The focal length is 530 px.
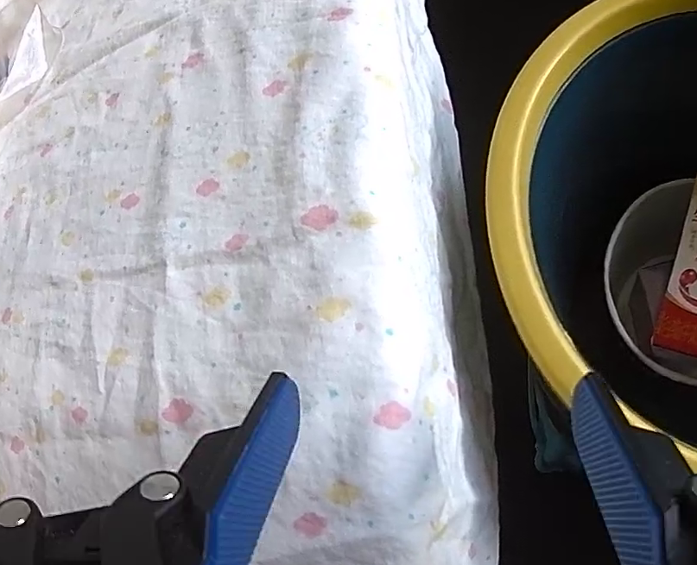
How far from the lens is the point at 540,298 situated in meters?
0.156

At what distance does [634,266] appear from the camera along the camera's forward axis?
0.913 ft

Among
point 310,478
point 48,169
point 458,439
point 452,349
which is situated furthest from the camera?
point 48,169

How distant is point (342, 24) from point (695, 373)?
24.6 centimetres

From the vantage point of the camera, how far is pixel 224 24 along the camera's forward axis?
0.196 metres

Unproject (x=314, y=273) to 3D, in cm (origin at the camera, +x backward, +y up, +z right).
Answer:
(-14.1, 0.2, -0.9)

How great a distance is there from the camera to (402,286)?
137 millimetres

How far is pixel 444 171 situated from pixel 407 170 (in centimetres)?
5.7

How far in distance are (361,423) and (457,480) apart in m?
0.041

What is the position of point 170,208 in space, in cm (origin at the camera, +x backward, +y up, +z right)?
(-17.2, 2.4, -6.1)

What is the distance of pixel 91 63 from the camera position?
23.4 cm

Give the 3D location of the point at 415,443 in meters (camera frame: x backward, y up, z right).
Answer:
(-0.123, -0.039, 0.015)

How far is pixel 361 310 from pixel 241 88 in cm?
9.7

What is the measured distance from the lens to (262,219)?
15.4cm

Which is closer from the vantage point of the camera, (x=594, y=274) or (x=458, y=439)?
(x=458, y=439)

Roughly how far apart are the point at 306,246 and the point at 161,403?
0.064 m

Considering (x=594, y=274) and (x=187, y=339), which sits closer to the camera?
(x=187, y=339)

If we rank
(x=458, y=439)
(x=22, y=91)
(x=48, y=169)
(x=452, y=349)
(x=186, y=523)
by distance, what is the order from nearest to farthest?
(x=186, y=523), (x=458, y=439), (x=452, y=349), (x=48, y=169), (x=22, y=91)

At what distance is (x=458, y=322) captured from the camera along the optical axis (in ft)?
0.591

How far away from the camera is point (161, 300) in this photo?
0.161 meters

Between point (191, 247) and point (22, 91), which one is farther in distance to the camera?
point (22, 91)

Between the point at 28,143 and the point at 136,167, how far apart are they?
0.105 meters

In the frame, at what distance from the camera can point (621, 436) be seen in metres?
0.084
